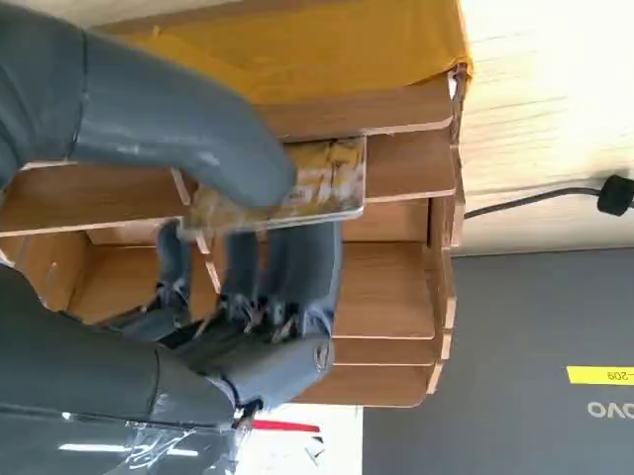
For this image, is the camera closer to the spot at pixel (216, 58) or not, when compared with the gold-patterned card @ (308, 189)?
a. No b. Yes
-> a. No
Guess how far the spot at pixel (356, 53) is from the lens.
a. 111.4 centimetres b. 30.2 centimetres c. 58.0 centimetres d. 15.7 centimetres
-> d. 15.7 centimetres
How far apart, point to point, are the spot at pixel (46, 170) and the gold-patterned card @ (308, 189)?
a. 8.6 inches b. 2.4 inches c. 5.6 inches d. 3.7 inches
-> c. 5.6 inches
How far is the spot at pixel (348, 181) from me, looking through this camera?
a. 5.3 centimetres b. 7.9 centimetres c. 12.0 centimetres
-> c. 12.0 centimetres
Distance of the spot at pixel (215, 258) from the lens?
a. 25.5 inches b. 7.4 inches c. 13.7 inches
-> b. 7.4 inches
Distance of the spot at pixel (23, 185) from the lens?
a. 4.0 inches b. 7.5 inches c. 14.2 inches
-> b. 7.5 inches
